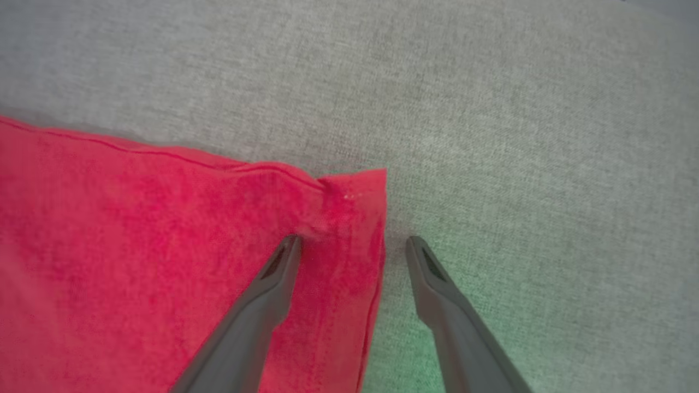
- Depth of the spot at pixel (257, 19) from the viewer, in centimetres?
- 12.8 centimetres
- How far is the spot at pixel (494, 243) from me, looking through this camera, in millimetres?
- 117 millimetres
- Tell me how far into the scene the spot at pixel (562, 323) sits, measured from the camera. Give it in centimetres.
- 11.0 centimetres
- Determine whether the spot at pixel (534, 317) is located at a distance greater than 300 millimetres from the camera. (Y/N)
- N
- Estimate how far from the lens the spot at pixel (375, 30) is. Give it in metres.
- 0.126 metres
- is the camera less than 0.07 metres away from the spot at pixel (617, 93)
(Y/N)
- N
